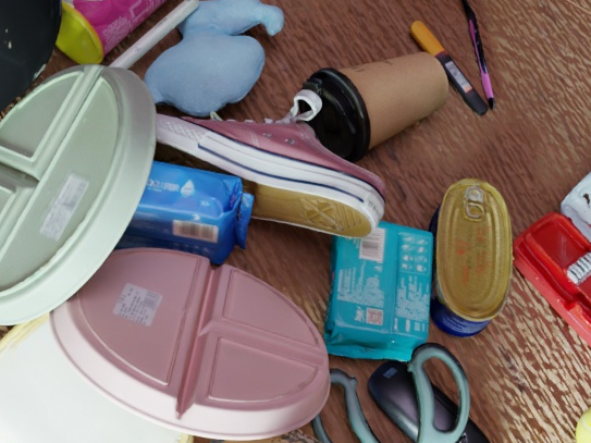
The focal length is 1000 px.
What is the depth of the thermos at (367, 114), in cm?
96.9
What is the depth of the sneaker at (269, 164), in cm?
88.9
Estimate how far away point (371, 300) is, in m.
0.878
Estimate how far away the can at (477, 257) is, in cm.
94.0
